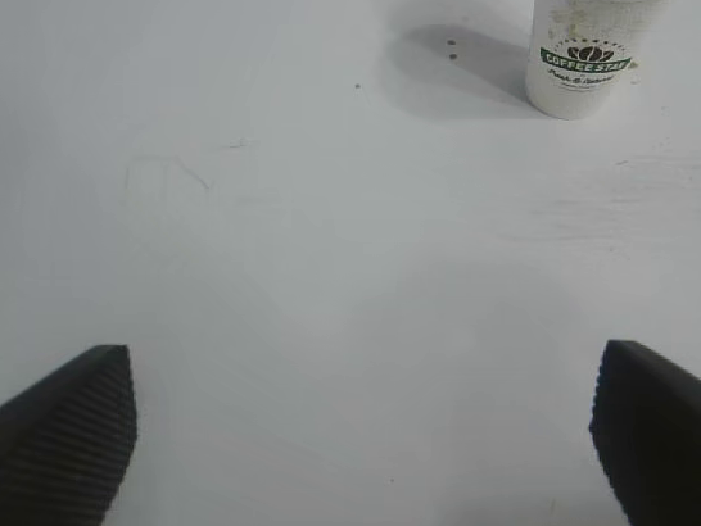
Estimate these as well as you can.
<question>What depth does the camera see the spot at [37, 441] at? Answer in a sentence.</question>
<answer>The spot at [37, 441] lies at roughly 0.092 meters from the camera.</answer>
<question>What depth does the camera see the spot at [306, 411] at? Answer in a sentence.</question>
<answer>The spot at [306, 411] lies at roughly 0.373 meters from the camera.</answer>
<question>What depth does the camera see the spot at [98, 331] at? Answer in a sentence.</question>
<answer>The spot at [98, 331] lies at roughly 0.399 meters from the camera.</answer>
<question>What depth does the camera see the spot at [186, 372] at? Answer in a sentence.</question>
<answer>The spot at [186, 372] lies at roughly 0.386 meters from the camera.</answer>
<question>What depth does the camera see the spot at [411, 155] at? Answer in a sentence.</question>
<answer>The spot at [411, 155] lies at roughly 0.450 meters from the camera.</answer>
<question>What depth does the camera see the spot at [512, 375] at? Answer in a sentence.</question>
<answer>The spot at [512, 375] lies at roughly 0.378 meters from the camera.</answer>
